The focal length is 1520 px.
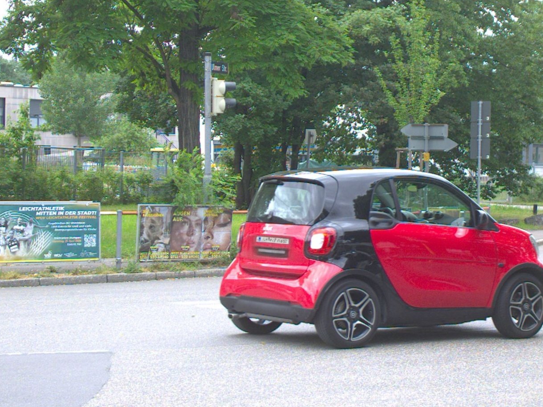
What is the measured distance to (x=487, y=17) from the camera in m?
49.2

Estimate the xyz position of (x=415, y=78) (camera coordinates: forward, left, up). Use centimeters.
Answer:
(4821, -454, 391)

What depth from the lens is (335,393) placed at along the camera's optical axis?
10.3 m

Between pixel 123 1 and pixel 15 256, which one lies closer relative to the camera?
pixel 15 256

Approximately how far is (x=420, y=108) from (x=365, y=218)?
101ft

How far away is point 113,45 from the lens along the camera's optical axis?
2891cm

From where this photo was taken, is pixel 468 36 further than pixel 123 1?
Yes

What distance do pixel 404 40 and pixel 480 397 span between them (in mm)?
37550

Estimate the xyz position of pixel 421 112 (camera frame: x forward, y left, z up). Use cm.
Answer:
(4307, -425, 256)

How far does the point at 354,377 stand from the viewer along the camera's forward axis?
1102cm

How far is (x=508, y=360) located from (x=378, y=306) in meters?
1.17

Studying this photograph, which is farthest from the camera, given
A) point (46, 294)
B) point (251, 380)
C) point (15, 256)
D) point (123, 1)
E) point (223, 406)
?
point (123, 1)

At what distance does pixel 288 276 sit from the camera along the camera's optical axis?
12434 mm

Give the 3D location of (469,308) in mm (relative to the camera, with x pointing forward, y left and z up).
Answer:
(13188, -1709, -897)

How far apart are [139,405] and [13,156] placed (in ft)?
134

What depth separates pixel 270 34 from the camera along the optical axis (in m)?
29.5

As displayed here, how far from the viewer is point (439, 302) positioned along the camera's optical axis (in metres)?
13.1

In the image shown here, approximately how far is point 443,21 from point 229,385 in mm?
36912

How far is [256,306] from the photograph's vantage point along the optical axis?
1268cm

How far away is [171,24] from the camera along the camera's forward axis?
96.9 ft

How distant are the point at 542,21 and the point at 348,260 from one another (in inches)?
1488

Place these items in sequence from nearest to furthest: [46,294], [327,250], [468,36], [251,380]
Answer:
[251,380], [327,250], [46,294], [468,36]

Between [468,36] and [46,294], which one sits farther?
[468,36]
